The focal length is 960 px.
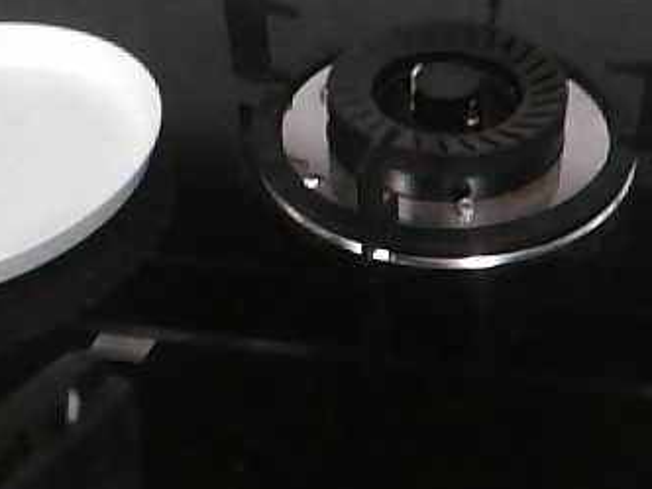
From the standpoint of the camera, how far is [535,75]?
435 millimetres

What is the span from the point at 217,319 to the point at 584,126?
191 millimetres

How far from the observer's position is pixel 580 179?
16.20 inches

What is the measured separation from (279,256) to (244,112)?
0.341 ft

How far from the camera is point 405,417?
0.340 meters

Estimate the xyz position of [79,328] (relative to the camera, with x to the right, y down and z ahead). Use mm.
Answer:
(-91, 30, 377)

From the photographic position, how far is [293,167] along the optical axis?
42.7 cm

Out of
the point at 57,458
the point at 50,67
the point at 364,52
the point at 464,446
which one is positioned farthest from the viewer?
the point at 50,67

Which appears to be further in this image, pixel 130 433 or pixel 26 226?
pixel 26 226

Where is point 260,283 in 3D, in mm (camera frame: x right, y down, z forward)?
(-26, 15, 390)

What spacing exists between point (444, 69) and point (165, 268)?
151 millimetres

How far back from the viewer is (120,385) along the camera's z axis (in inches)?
3.88

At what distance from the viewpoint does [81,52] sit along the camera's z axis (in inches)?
19.30

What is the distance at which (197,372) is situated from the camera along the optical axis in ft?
1.180

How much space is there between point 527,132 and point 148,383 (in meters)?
0.181

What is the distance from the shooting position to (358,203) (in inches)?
15.83

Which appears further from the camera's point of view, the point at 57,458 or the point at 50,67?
the point at 50,67

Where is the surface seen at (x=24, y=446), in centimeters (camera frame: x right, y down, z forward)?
(-2.5, 1.7, 8.7)

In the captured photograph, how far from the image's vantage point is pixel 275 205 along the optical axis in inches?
16.56

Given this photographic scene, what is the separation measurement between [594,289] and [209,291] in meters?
0.151

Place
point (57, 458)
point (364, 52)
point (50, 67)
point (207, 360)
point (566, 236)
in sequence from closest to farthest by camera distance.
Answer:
1. point (57, 458)
2. point (207, 360)
3. point (566, 236)
4. point (364, 52)
5. point (50, 67)

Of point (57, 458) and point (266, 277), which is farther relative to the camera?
point (266, 277)
